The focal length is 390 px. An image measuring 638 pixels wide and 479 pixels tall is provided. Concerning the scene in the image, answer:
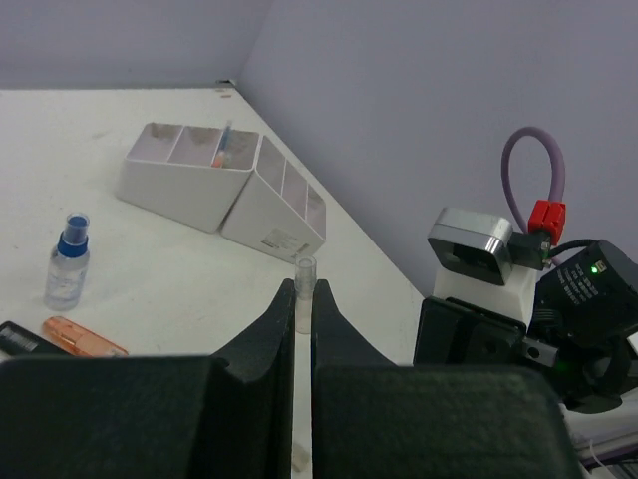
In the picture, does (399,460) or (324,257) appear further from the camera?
(324,257)

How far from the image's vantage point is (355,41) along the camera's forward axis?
2.403 feet

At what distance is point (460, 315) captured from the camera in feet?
0.75

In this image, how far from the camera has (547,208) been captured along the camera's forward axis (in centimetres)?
21.3

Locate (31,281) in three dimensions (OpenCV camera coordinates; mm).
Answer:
(-306, 41, 401)

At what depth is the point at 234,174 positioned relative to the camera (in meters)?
0.49

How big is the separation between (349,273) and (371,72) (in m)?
0.38

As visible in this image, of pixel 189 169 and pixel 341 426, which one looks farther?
pixel 189 169

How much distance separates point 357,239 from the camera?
0.76m

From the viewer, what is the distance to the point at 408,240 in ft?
2.58

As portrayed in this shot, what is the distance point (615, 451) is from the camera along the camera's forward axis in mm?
645

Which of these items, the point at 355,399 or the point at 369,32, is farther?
the point at 369,32

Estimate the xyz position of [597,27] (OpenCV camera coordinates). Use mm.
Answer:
(378, -298, 534)

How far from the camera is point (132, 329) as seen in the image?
0.43 m

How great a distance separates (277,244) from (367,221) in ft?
0.96

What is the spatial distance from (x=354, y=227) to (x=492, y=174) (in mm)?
270

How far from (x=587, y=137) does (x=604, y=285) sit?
0.43 metres

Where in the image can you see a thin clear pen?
(304, 282)
